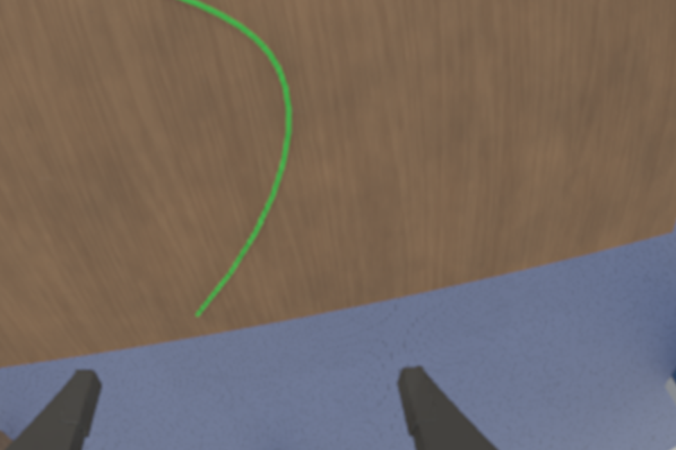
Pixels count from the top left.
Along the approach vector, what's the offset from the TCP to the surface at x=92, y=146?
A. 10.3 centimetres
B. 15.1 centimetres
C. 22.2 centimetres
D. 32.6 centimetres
B
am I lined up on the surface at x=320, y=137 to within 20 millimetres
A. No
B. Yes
A
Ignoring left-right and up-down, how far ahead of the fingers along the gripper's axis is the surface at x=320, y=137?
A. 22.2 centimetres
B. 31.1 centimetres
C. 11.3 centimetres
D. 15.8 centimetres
D
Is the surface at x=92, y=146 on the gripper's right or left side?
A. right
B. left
B
